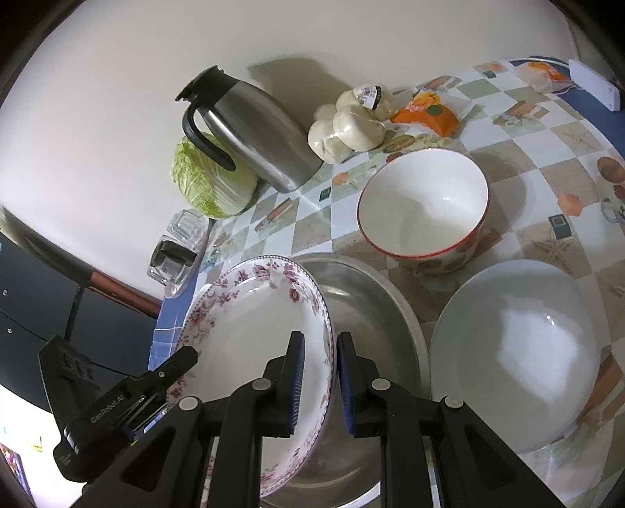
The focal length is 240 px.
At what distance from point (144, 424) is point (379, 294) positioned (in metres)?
0.251

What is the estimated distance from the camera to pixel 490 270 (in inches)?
4.61

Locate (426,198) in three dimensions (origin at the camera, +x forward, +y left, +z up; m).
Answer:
(0.220, -0.113, 0.079)

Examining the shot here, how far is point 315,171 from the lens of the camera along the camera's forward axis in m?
0.393

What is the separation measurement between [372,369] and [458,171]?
0.175 metres

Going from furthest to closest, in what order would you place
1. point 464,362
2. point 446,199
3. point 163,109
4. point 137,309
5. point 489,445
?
point 137,309 > point 163,109 > point 446,199 > point 464,362 > point 489,445

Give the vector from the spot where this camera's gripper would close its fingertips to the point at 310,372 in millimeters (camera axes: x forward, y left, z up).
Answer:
(2, 5, -20)

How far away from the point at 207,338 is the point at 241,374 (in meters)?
0.054

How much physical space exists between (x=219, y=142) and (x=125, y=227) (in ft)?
2.261

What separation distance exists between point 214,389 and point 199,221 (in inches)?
21.93

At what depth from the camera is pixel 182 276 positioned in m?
0.567

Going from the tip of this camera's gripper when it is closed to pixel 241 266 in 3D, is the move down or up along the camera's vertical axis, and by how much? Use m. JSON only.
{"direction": "up", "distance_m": 0.044}

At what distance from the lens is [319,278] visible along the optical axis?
0.210 metres

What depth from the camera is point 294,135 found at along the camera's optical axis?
350 millimetres

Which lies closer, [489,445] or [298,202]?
[489,445]

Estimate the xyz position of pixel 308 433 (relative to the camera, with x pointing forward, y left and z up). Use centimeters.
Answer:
(11.0, 0.4, -8.5)

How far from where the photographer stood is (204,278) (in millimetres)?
495

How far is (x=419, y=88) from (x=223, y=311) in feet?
1.560

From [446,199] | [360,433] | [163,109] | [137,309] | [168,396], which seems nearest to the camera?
[360,433]

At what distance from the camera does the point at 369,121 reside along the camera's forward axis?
0.282m

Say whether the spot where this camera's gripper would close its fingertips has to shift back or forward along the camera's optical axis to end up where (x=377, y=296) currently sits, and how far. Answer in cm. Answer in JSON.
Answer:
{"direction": "forward", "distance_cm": 3.6}

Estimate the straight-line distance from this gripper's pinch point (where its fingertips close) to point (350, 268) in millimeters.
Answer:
74

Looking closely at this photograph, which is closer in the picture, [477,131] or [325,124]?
[477,131]

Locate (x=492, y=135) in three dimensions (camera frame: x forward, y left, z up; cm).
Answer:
(19.6, -21.5, 17.2)

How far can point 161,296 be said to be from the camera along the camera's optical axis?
1317mm

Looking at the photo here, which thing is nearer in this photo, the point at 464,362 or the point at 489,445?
the point at 489,445

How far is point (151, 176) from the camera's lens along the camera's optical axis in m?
0.532
